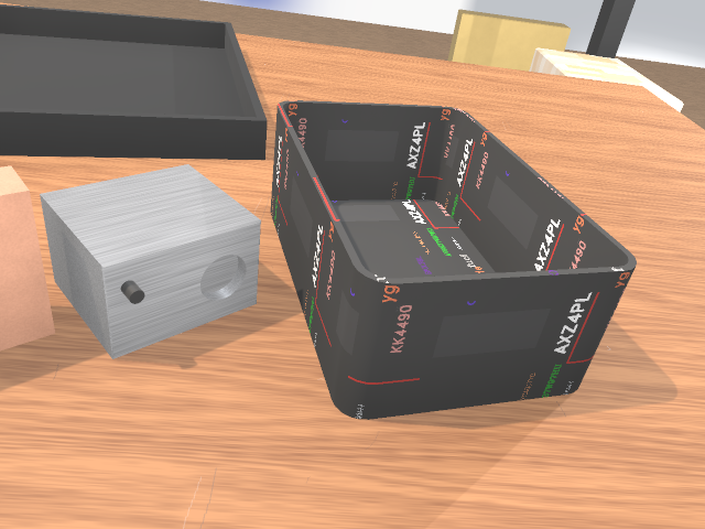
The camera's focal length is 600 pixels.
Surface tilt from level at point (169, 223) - 0 deg
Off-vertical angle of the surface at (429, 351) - 0 deg
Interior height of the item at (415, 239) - 5.5 cm
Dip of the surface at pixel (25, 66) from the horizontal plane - 0 deg
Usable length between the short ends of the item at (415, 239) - 15.1 cm
